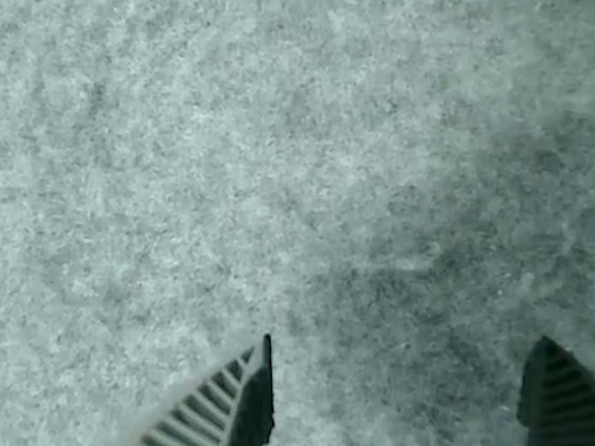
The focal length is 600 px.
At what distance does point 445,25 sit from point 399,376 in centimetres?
9.2

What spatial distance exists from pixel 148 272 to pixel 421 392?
0.082 metres

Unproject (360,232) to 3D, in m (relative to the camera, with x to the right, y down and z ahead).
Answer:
(0.017, 0.003, 0.157)

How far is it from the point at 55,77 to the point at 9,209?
0.139 feet

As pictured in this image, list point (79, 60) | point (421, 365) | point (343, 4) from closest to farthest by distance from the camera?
point (421, 365) < point (343, 4) < point (79, 60)

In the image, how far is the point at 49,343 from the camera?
0.177 m

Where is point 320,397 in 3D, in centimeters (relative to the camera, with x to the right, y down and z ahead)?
(0.6, 4.5, 15.1)

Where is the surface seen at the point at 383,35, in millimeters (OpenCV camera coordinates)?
(23, -51, 164)

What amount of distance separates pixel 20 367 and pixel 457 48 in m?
0.152

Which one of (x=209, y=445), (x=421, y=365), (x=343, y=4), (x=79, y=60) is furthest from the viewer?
(x=79, y=60)

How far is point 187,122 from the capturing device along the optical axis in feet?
0.577

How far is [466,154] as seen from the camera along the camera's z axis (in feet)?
0.499

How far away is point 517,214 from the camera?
0.479ft

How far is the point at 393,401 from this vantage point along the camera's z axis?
0.146m

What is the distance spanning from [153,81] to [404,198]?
0.082 m

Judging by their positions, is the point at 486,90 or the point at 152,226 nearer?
the point at 486,90

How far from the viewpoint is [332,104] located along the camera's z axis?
164 millimetres

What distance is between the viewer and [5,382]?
0.586ft

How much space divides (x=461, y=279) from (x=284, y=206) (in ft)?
0.167

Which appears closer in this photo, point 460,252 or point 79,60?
point 460,252

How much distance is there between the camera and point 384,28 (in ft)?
0.537

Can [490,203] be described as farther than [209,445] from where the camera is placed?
Yes

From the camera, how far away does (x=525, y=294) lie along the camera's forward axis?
142mm
